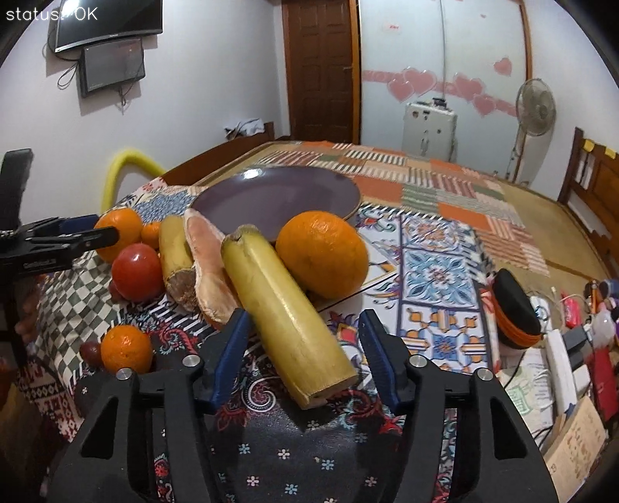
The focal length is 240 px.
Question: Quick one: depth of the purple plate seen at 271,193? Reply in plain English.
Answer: The purple plate seen at 271,193 sits 29.7 centimeters from the camera.

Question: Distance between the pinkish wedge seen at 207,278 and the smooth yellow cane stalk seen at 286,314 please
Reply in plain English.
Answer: The actual distance between the pinkish wedge seen at 207,278 and the smooth yellow cane stalk seen at 286,314 is close to 5.6 centimeters.

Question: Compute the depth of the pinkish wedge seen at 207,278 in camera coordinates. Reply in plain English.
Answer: The pinkish wedge seen at 207,278 lies at roughly 13.5 centimeters from the camera.

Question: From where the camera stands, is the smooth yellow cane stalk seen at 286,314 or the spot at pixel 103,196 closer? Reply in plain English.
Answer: Comparing the smooth yellow cane stalk seen at 286,314 with the spot at pixel 103,196, the nearer to the camera is the smooth yellow cane stalk seen at 286,314.

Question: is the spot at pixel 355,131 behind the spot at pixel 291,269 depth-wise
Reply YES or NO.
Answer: YES

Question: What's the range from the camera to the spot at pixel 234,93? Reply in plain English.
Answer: The range from the camera to the spot at pixel 234,93 is 169.4 centimeters.

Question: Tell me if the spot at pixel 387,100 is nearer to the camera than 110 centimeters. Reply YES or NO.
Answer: NO

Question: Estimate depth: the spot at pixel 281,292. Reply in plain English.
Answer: The estimated depth of the spot at pixel 281,292 from the camera is 11.9 centimeters.

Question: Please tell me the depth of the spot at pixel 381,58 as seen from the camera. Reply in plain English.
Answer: In camera coordinates, the spot at pixel 381,58 has a depth of 135.7 centimeters.

